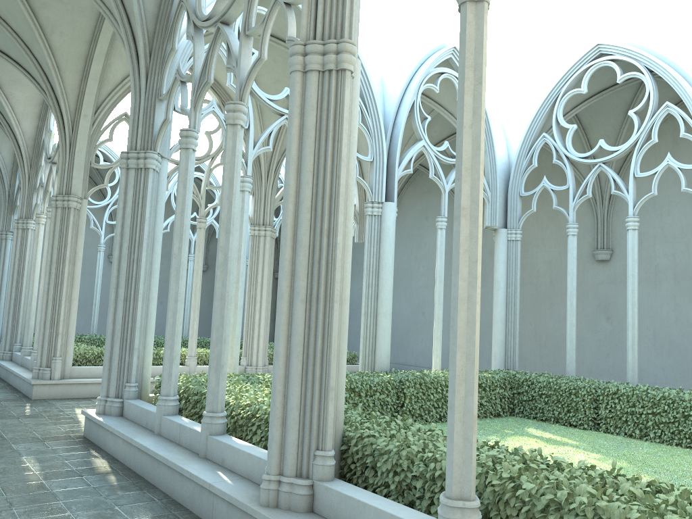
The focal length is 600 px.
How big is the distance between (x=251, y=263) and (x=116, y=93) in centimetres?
495

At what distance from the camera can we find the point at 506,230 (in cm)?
1366

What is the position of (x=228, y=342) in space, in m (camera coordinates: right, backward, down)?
(-1.23, -6.25, 0.87)

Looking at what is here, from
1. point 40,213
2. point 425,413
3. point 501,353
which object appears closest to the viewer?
point 425,413

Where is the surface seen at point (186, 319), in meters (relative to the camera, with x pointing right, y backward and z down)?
(-6.01, -22.64, 2.28)

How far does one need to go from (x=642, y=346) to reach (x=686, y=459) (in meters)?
7.33

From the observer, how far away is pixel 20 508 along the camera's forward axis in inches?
209

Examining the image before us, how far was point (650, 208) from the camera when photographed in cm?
1547

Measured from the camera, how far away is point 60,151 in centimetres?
1242

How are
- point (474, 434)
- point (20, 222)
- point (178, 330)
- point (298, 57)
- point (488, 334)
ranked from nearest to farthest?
point (474, 434)
point (298, 57)
point (178, 330)
point (20, 222)
point (488, 334)

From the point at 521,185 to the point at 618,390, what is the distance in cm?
522

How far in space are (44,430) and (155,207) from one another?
362 cm

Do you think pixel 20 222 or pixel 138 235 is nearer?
pixel 138 235

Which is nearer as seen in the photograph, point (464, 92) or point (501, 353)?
point (464, 92)

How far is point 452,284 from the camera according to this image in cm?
361

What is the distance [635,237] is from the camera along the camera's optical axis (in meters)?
11.5

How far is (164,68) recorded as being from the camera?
8618 millimetres

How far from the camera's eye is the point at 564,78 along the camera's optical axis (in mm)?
12954

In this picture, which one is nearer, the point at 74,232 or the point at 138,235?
the point at 138,235

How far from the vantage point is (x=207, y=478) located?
5.26 m

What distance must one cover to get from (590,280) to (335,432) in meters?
13.6

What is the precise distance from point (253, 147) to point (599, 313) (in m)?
11.1

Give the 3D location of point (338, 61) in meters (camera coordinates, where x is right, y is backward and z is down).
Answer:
(-0.06, -4.87, -1.61)
